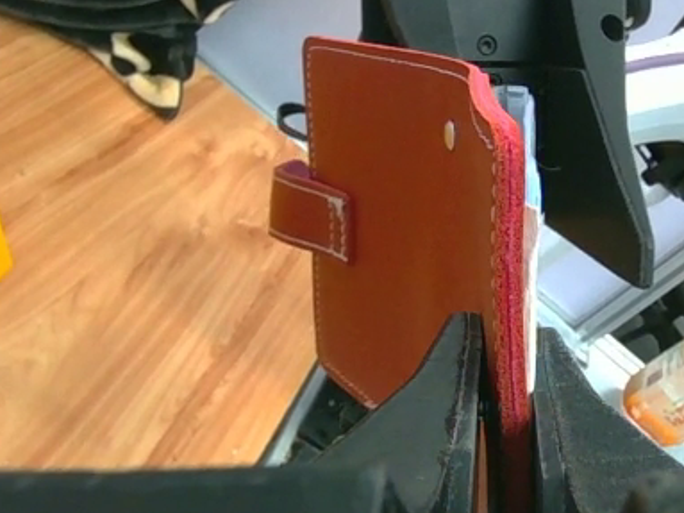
The camera is separated from the surface at column 450, row 349 by 122 mm.
The z-distance from the camera to the surface at column 59, row 86 is 748 mm.
From the viewpoint of this photo, the surface at column 254, row 424 is 647 mm away.
The surface at column 116, row 152 has a depth from the camera of 738 mm.
The surface at column 436, row 247 sits 159 mm from the camera.
From the viewpoint of this photo, the surface at column 316, row 381 is 708 mm away.
The surface at column 52, row 258 sits 640 mm from the camera.
